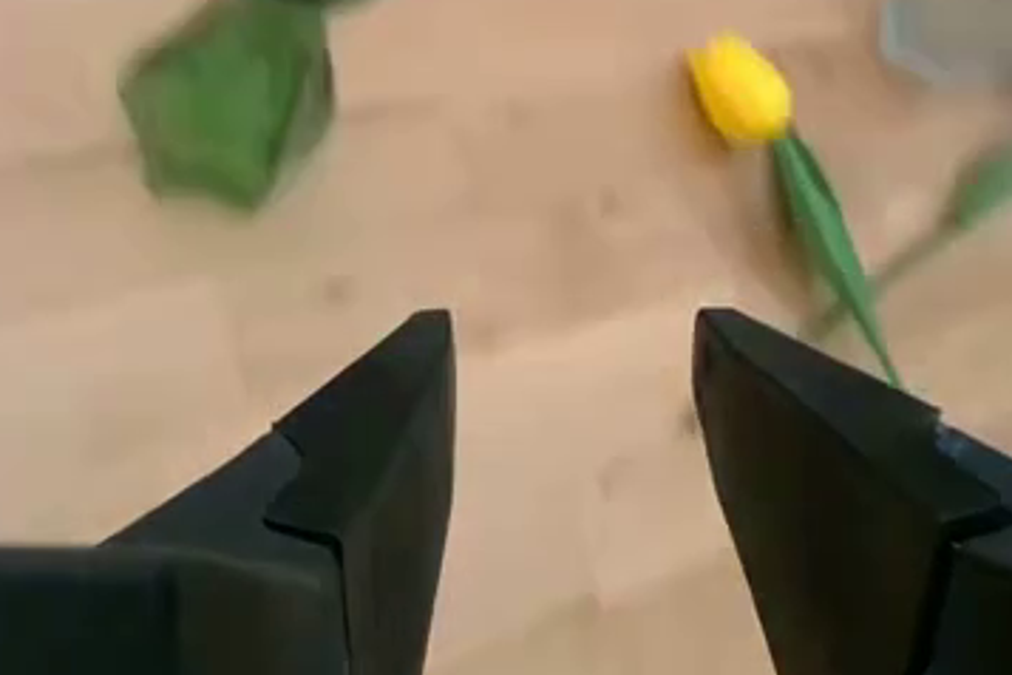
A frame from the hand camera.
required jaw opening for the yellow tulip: 3.2 centimeters
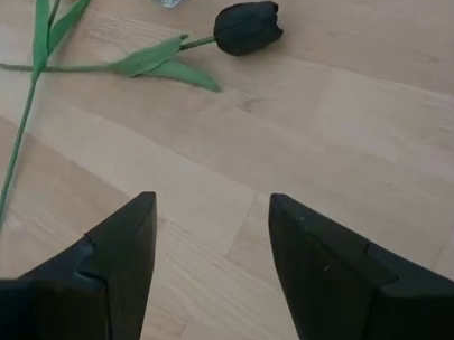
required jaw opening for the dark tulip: 4.2 centimeters
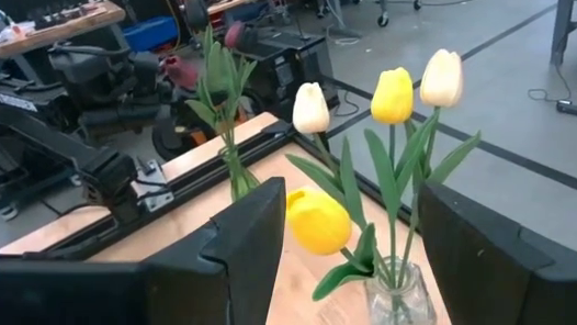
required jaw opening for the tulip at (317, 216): 3.3 centimeters
